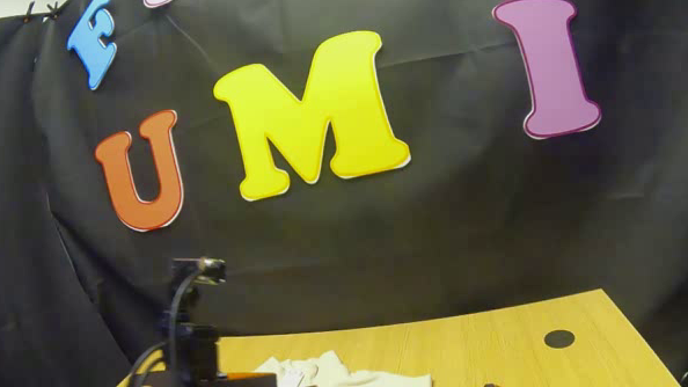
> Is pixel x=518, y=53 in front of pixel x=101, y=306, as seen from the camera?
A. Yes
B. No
A
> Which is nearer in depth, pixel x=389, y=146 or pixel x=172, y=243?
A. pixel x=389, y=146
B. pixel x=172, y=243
A
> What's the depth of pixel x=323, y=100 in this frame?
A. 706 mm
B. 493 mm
A
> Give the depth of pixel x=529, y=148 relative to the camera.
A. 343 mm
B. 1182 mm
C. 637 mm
C
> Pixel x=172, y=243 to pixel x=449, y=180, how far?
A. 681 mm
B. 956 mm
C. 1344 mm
A
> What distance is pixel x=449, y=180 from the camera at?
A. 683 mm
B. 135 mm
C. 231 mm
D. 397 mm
A
